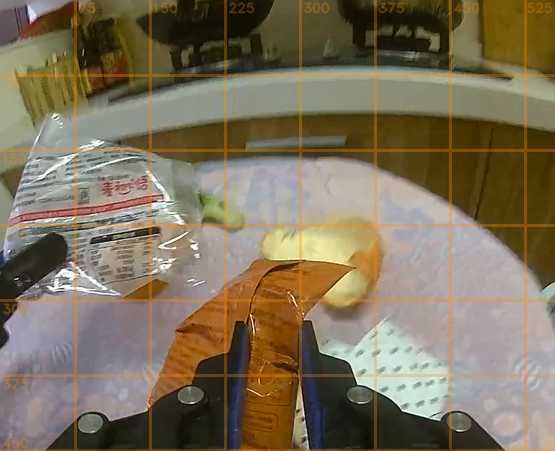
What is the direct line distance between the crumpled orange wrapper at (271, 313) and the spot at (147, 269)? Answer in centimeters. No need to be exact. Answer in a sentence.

The straight-line distance between the crumpled orange wrapper at (271, 313) and the spot at (147, 269) is 7 cm.

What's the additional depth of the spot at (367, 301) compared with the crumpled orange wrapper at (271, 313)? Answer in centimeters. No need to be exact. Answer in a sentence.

From the viewpoint, the spot at (367, 301) is farther than the crumpled orange wrapper at (271, 313) by approximately 9 cm.

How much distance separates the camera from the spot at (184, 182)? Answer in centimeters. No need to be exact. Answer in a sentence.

The spot at (184, 182) sits 19 cm from the camera.

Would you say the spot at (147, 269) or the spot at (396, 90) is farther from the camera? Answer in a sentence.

Between the spot at (147, 269) and the spot at (396, 90), the more distant from the lens is the spot at (396, 90).

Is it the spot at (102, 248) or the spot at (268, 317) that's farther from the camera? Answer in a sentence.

Ranking the spot at (102, 248) and the spot at (268, 317) by depth, the farther comes out as the spot at (102, 248).

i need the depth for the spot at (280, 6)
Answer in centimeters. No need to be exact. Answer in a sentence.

Seen from the camera, the spot at (280, 6) lies at a depth of 80 cm.

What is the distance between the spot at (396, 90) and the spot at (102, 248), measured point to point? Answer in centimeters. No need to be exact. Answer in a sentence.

The distance separating the spot at (396, 90) and the spot at (102, 248) is roughly 38 cm.

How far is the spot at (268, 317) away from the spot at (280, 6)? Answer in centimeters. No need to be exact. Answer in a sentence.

A string stretched from the spot at (268, 317) to the spot at (280, 6) would measure 96 cm.

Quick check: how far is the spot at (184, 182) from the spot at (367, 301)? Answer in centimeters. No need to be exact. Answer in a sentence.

The spot at (184, 182) and the spot at (367, 301) sit about 15 cm from each other.

